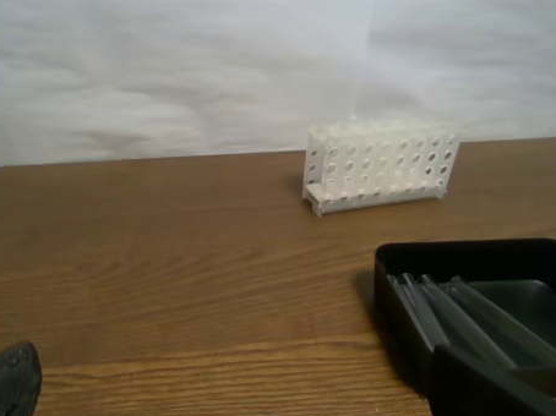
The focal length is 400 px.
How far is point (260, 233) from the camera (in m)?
0.447
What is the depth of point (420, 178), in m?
0.481
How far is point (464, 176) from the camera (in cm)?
56.8
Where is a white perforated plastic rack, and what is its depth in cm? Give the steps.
Position in the image: (379, 163)
Edge pixels: (304, 172), (456, 150)
Size in pixels = √((456 − 304)² + (172 − 150)²) = 154 px
Physical size ≈ 18.1 cm
Depth = focal length × physical size / size in pixels = 400 × 18.1 / 154 = 47.0 cm
